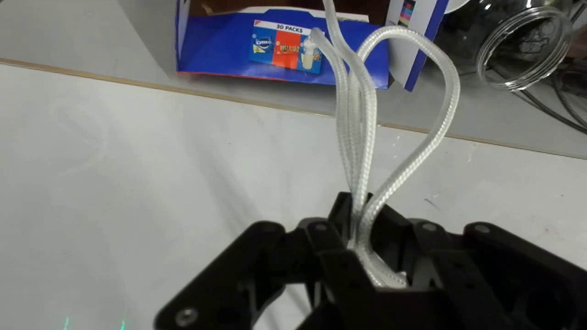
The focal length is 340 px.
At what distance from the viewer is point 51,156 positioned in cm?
26.8

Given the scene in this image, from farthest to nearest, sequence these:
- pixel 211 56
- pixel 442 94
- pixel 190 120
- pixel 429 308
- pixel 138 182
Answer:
pixel 442 94 → pixel 211 56 → pixel 190 120 → pixel 138 182 → pixel 429 308

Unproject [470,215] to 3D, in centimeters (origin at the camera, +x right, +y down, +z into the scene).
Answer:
(19.4, 5.3, 37.1)

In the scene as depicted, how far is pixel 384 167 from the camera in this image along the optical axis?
38.3 centimetres

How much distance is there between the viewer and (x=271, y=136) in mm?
360

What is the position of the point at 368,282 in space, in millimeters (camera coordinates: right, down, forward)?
(20, 31, 90)

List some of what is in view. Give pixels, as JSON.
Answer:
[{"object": "white rope", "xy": [368, 114]}]

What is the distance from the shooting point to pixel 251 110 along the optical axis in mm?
380

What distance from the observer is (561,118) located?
625 mm

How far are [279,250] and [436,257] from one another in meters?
0.050

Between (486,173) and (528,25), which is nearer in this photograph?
(486,173)

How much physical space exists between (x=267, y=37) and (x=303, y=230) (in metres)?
0.304

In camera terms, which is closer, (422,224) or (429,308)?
(429,308)

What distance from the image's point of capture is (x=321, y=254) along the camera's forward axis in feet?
0.335

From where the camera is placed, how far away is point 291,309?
26.4 centimetres

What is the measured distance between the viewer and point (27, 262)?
214 mm

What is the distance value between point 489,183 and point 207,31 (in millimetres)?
384

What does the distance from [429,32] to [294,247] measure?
1.061 ft
